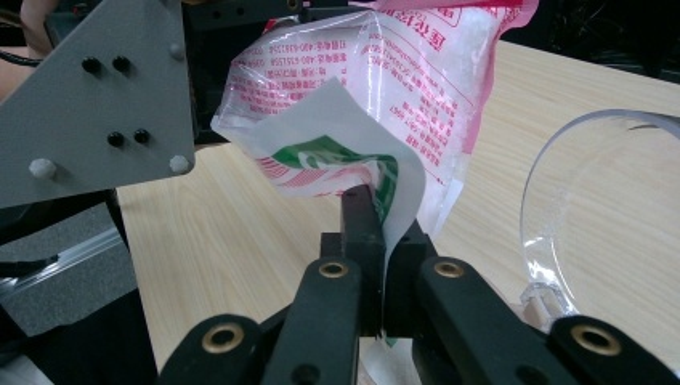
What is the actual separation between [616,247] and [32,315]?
1.466 m

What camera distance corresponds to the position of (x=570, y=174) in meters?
0.136

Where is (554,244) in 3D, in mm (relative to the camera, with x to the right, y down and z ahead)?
(89, 22, 144)

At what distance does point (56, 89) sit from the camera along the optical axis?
0.352 ft

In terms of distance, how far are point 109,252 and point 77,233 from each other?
8.48 inches

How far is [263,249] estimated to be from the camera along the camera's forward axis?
0.320 metres

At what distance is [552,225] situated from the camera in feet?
0.472

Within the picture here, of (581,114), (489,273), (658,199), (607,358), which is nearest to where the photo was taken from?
(607,358)

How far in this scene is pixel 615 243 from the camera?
0.876ft

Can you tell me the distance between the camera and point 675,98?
1.258 feet

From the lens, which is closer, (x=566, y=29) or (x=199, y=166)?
(x=199, y=166)

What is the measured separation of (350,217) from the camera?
8.9 cm

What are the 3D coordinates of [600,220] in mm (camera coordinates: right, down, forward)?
(215, 23, 284)

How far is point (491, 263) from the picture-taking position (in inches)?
10.66

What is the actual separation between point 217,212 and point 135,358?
16.7cm

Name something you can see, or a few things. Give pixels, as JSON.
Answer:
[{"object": "paper slip", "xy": [353, 153]}]

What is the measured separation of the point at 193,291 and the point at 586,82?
0.507m

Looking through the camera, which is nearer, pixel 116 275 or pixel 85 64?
pixel 85 64
